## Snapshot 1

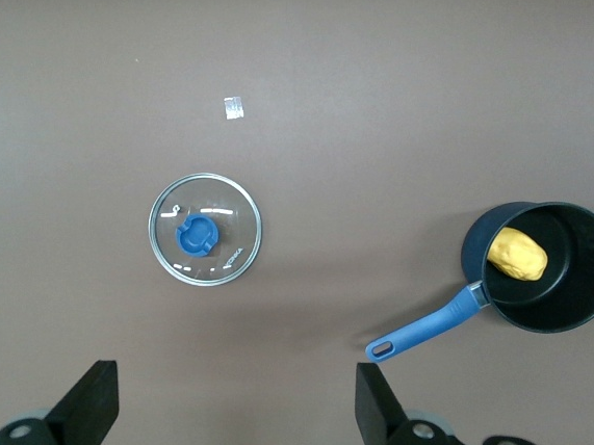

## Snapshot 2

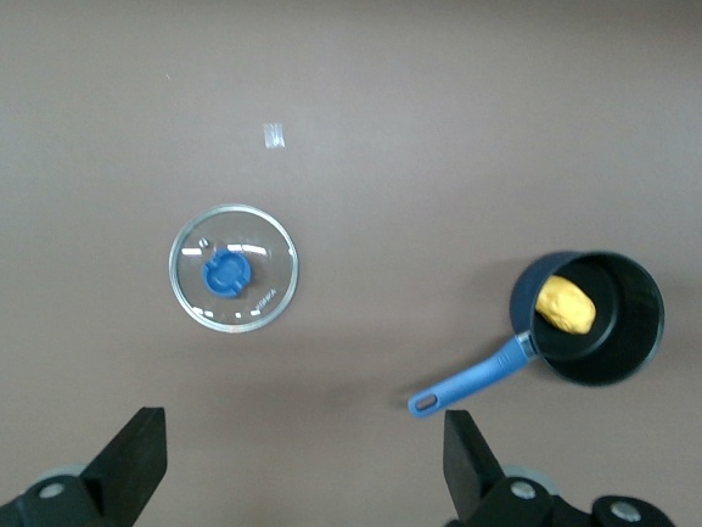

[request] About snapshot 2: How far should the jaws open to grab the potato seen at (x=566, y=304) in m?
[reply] 0.082 m.
